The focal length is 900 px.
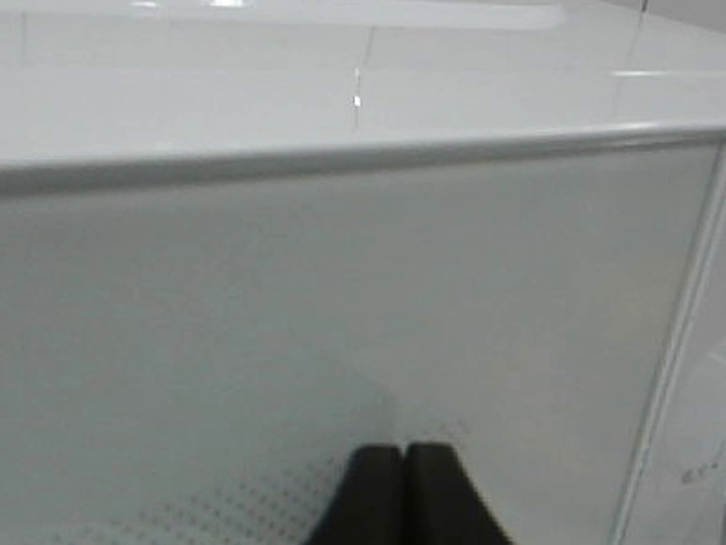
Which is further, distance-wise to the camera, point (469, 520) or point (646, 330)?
point (646, 330)

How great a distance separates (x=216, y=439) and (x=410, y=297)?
0.029 m

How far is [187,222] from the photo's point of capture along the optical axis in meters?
0.093

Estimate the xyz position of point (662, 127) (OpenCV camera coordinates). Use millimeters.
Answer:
(44, -21, 132)

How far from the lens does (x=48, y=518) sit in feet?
0.313

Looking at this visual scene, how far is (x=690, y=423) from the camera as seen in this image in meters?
0.170

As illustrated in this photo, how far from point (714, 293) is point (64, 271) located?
11.4 cm

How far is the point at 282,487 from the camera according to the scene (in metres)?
0.112

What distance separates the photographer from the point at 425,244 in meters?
0.112

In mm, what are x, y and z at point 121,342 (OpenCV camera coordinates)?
(-24, 7, 93)

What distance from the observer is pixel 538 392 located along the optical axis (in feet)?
0.449

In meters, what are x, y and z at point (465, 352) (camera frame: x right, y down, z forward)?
(0.014, 0.011, 0.123)

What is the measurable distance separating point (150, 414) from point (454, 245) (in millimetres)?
43

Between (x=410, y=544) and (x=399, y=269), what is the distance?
3.3 centimetres

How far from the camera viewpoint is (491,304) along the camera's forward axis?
12.3 cm

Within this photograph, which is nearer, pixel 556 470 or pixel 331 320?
pixel 331 320

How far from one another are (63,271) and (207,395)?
0.074 feet

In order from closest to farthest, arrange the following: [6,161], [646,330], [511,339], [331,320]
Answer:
[6,161], [331,320], [511,339], [646,330]

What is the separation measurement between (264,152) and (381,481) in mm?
40

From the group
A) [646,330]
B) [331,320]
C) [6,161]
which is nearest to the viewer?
[6,161]

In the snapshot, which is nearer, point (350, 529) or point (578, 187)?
point (350, 529)

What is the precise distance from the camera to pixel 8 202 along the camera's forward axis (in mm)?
83

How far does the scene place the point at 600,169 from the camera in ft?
0.415
